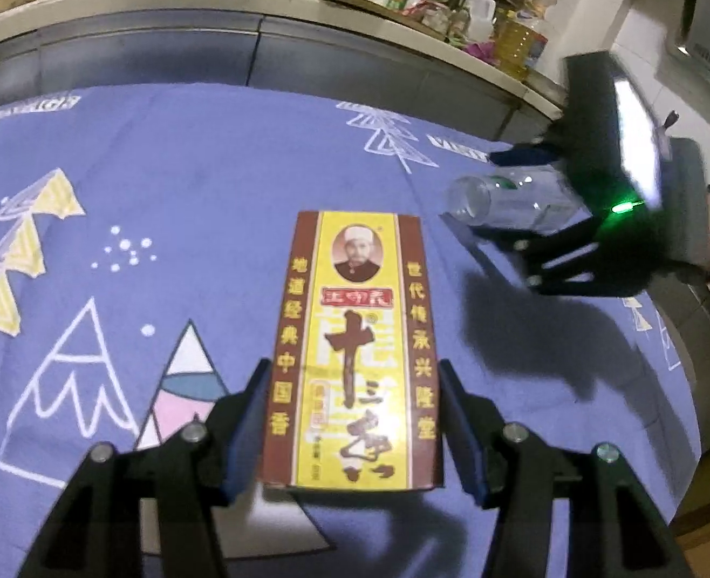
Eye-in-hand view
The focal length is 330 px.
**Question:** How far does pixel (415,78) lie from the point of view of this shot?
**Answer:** 616 mm

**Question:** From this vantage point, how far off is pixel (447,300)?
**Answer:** 210 mm

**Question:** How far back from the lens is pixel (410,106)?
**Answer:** 678 mm

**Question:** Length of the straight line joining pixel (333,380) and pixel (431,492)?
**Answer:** 80 mm

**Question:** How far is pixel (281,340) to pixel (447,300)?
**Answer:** 129 mm

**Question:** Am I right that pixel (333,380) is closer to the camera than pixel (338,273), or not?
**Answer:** yes

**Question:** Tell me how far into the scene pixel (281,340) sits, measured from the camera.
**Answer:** 113 mm

